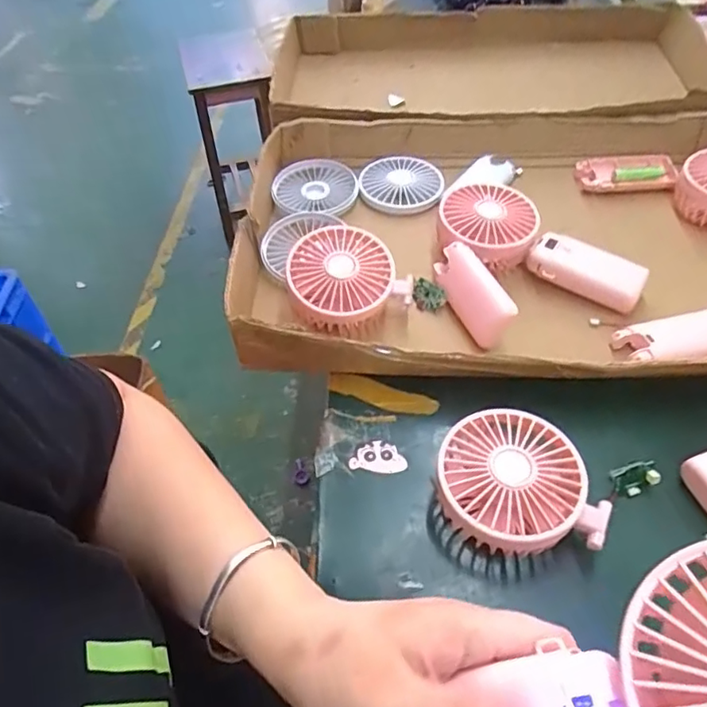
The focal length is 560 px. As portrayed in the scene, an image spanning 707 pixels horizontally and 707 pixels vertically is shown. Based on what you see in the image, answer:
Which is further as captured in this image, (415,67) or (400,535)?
(415,67)

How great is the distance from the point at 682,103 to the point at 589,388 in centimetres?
36.3

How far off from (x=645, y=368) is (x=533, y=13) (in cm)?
60.3

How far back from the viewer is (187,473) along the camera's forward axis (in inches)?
12.74

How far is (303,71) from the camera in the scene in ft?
2.655

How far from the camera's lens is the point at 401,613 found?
0.802 feet

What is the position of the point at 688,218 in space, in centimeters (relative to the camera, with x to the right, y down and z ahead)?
(32.1, -13.0, 54.0)

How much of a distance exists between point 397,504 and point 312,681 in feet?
0.517

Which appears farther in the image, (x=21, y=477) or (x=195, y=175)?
(x=195, y=175)

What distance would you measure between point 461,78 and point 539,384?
1.809 ft

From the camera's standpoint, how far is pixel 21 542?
7.76 inches

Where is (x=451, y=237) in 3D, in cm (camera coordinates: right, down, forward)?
(8.6, -10.3, 49.2)

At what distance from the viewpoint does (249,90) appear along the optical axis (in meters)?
1.340

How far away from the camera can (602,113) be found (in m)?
0.591

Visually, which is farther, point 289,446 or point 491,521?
point 289,446

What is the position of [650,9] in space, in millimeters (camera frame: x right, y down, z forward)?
(400, -464, 751)

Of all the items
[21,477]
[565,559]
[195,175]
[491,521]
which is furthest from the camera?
[195,175]

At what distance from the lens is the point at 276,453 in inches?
48.32

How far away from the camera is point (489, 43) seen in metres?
0.780

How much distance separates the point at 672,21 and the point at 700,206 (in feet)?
1.291

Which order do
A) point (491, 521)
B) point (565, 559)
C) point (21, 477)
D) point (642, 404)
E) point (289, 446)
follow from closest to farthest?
point (21, 477) < point (491, 521) < point (565, 559) < point (642, 404) < point (289, 446)

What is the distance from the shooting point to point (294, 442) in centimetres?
123.7

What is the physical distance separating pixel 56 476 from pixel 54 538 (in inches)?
1.19
